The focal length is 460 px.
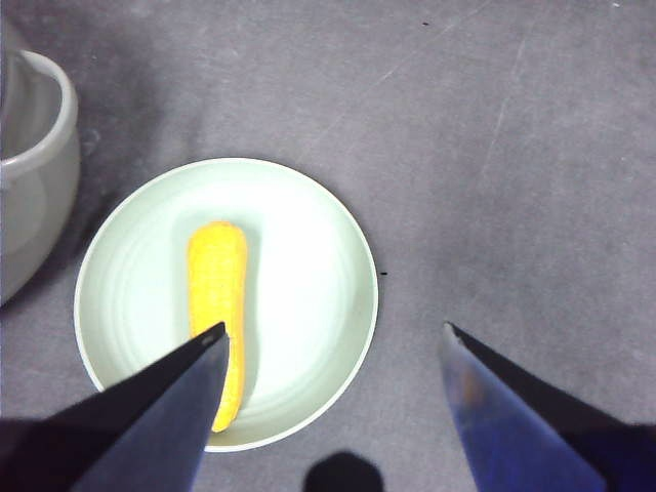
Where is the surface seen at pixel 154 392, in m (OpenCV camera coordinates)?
(-0.035, 0.028, 0.089)

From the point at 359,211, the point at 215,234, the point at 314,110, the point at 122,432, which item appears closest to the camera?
the point at 122,432

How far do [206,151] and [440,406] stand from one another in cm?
26.7

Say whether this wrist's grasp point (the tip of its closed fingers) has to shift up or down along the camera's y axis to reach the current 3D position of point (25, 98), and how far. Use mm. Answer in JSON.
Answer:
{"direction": "up", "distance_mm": 104}

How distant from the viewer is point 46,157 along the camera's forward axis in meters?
0.234

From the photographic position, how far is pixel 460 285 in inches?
14.34

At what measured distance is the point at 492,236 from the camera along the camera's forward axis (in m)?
0.380

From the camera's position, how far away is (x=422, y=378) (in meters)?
0.340

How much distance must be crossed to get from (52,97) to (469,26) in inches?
14.47

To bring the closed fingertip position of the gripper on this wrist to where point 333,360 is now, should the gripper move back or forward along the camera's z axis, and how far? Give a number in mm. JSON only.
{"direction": "forward", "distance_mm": 192}

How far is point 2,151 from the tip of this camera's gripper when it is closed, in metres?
0.206

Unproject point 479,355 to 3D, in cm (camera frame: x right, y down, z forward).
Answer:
(3.4, 2.6, 10.9)

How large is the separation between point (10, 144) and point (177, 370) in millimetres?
207

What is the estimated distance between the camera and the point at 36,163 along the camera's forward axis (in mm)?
233

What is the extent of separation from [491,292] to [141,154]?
0.976ft

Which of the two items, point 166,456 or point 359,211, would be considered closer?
point 166,456

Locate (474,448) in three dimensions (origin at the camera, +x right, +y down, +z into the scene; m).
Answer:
(0.032, 0.048, 0.109)

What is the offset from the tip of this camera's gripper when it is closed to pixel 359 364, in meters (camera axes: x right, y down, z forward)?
(0.016, 0.055, 0.179)

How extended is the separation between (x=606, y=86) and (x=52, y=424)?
511 millimetres

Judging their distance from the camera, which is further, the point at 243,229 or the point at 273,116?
the point at 273,116

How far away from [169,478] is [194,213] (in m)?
0.275

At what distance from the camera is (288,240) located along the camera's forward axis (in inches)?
13.94

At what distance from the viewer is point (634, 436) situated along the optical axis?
6.2cm

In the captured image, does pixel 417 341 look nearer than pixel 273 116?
Yes

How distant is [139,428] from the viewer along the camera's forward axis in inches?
3.17

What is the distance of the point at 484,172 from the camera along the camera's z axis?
39.8cm

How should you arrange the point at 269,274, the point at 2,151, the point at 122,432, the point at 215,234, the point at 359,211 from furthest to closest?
1. the point at 359,211
2. the point at 269,274
3. the point at 215,234
4. the point at 2,151
5. the point at 122,432
